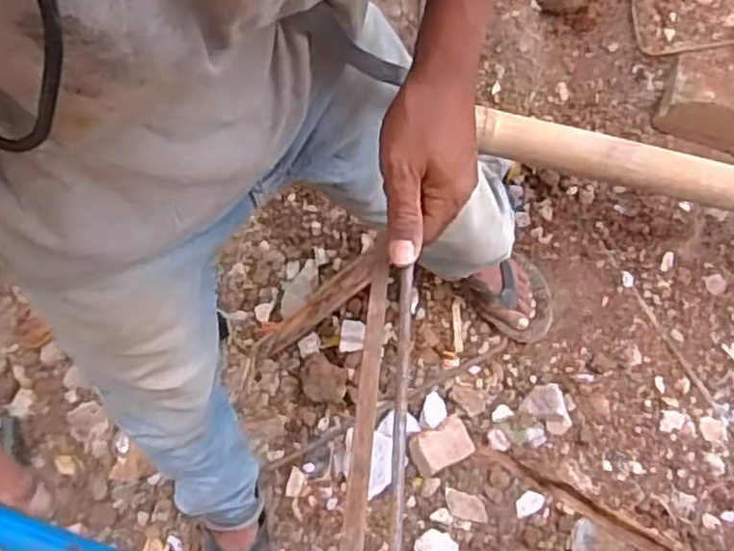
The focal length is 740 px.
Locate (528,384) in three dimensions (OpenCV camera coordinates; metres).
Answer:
(0.263, 0.178, 1.174)

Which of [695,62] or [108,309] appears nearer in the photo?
[108,309]

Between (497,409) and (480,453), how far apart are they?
0.243 ft

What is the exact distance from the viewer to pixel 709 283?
3.949 feet

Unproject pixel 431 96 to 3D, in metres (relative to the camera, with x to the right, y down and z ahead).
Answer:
(0.041, -0.108, 0.455)

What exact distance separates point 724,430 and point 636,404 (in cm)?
15.0

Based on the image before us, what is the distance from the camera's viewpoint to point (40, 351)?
49.49 inches

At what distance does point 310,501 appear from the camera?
3.740ft

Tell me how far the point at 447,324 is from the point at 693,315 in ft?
1.343

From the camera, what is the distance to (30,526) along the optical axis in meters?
0.433

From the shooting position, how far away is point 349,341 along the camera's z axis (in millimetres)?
1180

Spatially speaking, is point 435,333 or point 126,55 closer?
point 126,55

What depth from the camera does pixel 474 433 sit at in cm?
115.2

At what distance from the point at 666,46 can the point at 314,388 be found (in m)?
0.776

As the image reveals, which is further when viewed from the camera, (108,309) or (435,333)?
(435,333)

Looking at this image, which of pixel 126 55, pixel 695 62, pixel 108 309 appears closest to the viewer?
pixel 126 55

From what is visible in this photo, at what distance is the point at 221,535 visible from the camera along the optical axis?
1038 mm

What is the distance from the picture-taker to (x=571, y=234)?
1212 mm

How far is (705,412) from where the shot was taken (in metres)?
1.159

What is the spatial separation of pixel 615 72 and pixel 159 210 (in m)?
0.905

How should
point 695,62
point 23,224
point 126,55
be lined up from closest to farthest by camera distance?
point 126,55, point 23,224, point 695,62

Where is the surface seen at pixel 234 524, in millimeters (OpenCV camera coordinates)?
(-182, 351, 1042)

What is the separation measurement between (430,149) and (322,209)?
78.0cm
